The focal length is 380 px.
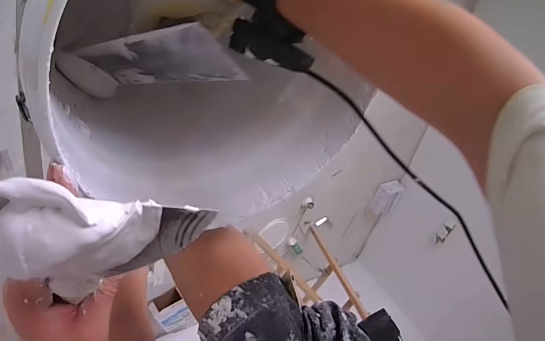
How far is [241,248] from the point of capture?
1.207 feet

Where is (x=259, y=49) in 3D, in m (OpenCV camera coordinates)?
(-0.009, -0.101, 0.310)

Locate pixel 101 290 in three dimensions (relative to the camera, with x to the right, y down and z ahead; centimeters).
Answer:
(-11.0, 7.7, 22.3)

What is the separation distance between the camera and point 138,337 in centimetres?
46.1

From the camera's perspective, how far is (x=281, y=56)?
306 mm

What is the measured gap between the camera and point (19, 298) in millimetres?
185

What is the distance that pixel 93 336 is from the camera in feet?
0.698

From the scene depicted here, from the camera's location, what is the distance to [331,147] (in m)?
0.382

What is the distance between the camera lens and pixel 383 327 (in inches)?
11.74

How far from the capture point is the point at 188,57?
335 mm

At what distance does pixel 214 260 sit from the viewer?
1.180 ft
